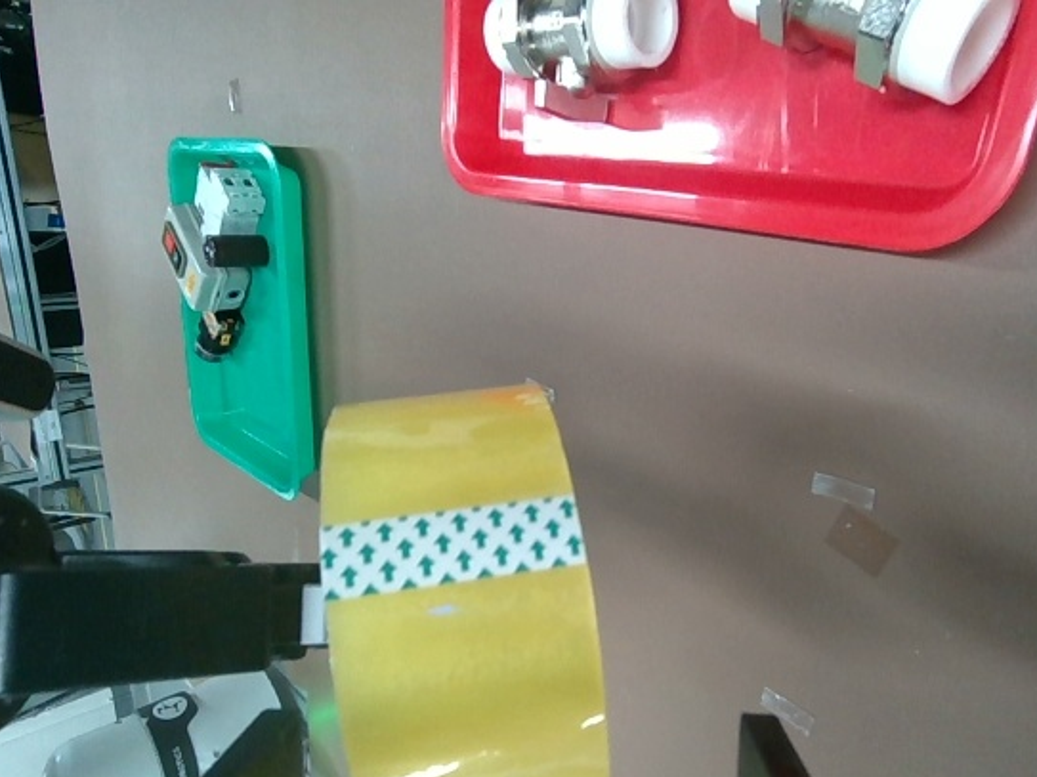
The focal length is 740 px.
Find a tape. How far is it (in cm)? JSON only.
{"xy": [470, 630], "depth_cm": 18.5}
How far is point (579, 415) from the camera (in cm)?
46.5
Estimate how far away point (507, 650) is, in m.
0.185
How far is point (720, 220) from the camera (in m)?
0.341
